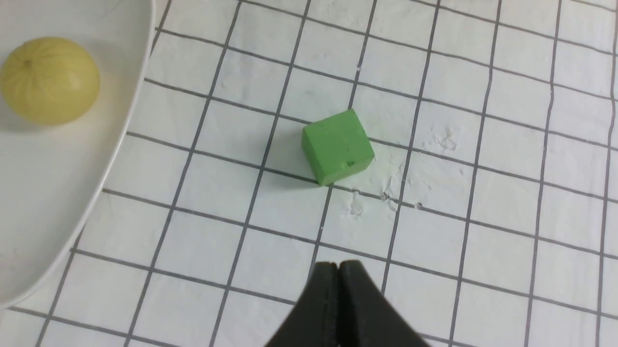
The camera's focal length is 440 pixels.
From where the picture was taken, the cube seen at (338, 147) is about 26.6 cm away.
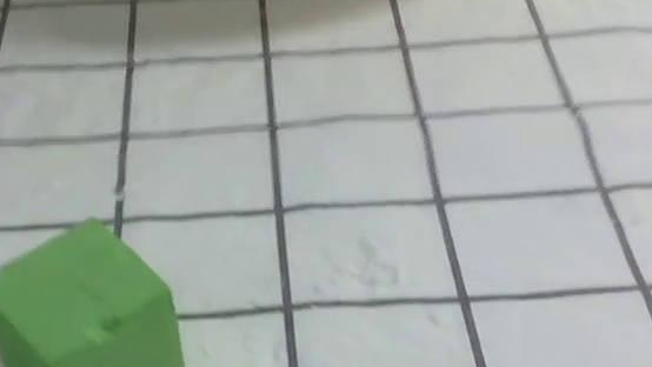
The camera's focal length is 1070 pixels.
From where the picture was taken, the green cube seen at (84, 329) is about 23.4 cm away.
